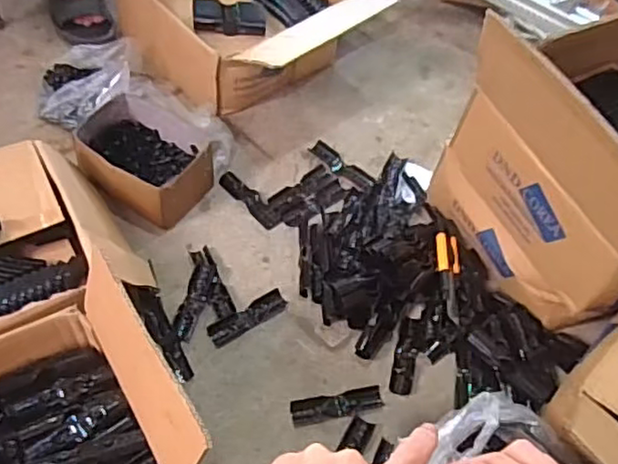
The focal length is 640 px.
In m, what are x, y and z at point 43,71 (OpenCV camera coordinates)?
(-0.500, -0.294, 1.205)

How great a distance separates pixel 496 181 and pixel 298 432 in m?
0.44

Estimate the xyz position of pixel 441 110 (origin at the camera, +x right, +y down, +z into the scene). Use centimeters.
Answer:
(23.5, -21.3, 124.7)

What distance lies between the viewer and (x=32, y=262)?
0.88 meters

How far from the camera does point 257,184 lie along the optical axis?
110.2 cm

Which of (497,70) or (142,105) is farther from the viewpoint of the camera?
(142,105)

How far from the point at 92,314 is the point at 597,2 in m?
1.15

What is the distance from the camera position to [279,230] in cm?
105.0

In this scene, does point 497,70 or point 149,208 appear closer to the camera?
point 497,70

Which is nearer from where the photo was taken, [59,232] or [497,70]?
[497,70]

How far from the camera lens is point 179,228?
1.03m

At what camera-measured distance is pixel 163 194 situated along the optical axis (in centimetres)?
96.9

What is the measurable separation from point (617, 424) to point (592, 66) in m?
0.53

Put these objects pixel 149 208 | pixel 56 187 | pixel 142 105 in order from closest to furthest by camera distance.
pixel 56 187
pixel 149 208
pixel 142 105

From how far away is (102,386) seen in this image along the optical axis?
762mm

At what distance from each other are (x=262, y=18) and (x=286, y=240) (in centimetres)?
42.8

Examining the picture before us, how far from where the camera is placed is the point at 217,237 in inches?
40.41

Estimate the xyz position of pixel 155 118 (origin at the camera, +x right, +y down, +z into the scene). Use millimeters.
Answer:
(-266, -188, 1109)

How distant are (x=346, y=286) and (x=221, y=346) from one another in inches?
8.03

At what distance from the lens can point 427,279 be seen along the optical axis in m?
0.99

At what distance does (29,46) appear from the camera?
1260 mm

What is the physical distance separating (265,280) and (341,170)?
0.26 meters

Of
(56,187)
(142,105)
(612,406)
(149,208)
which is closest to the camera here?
(612,406)
